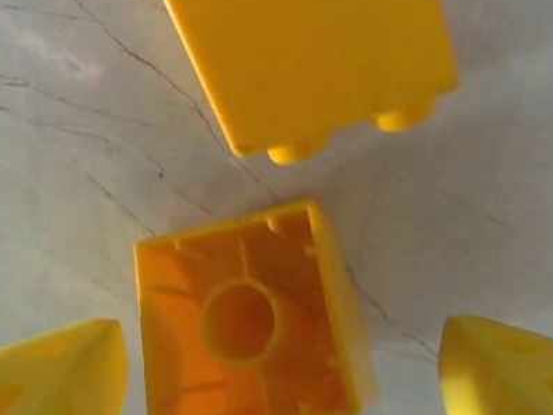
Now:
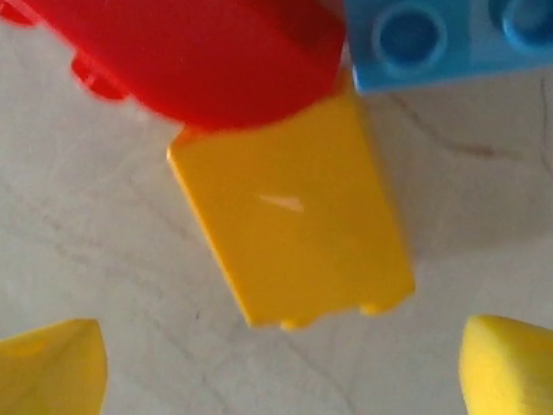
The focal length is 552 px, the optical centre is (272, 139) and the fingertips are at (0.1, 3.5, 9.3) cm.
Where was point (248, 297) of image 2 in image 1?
[230, 112]
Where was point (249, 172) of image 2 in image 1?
out of view
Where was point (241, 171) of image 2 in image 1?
out of view
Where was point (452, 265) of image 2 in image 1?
[491, 77]
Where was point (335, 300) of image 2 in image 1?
[347, 111]
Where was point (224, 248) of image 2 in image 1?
[198, 37]
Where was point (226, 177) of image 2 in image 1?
out of view
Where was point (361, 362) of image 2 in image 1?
[369, 222]
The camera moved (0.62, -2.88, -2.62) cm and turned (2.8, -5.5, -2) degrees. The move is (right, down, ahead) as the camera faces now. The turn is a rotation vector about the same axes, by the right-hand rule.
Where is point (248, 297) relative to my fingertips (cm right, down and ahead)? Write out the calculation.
In image 1: (230, 112)
Lens distortion: small
Without the rotation = (230, 112) rotated by (-2.8, 5.5, 2) degrees = (284, 139)
Shift in y = 139 - 297 = -158 px
Pixels from centre = 139 - 139 = 0 px
Depth = (focal length * move down - pixels from centre * move ahead) / shift = (552 * (-2.88) - 0 * (-2.62)) / (-158) = (-1589.76 - 0) / (-158) = -1589.76 / (-158) = 10.1 cm
Right of the camera = (x - centre x) * depth / focal length = (248 - 272) * 10.1 / 552 = -0.4 cm
Down from the camera = (y - centre y) * depth / focal length = (297 - 139) * 10.1 / 552 = 2.9 cm
Offset = (right, down, depth) - fingertips = (-0.4, 2.9, 10.1) - (0.1, 3.5, 9.3) = (-0.5, -0.6, 0.8) cm
If I closed now, would that point be between the fingertips? maybe
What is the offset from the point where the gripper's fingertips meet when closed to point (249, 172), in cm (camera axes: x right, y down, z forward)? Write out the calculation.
In image 1: out of view, so can't triangulate
Estimated depth ≈ 8.9 cm
Right of the camera = (x - centre x) * depth / focal length = (249 - 272) * 8.9 / 552 = -0.4 cm
Down from the camera = (y - centre y) * depth / focal length = (172 - 139) * 8.9 / 552 = 0.5 cm
Offset = (right, down, depth) - fingertips = (-0.4, 0.5, 8.9) - (0.1, 3.5, 9.3) = (-0.5, -3.0, -0.4) cm
If I closed now, would that point be between the fingertips? no
